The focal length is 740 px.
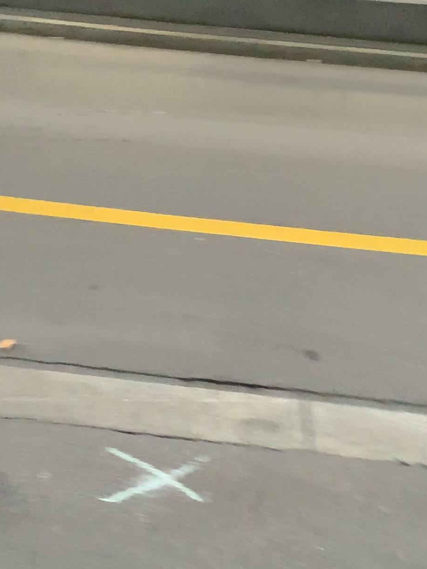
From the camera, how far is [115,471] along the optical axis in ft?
6.28

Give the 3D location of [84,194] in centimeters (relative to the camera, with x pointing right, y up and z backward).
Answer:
(-64, 44, -362)

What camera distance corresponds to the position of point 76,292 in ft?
9.36

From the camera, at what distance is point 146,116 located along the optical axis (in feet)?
15.5

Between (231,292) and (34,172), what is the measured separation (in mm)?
1429

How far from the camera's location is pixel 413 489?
77.8 inches

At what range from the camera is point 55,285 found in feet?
9.47

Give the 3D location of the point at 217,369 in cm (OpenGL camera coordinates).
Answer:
(1, -29, -251)

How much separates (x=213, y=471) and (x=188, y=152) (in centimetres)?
260

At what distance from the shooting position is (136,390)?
7.37 ft

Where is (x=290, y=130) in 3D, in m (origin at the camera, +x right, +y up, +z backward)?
(0.49, 0.97, -4.71)

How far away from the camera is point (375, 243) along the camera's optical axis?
344cm

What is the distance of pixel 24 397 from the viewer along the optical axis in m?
2.14

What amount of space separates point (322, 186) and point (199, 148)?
2.56 ft

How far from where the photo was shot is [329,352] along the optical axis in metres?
2.67
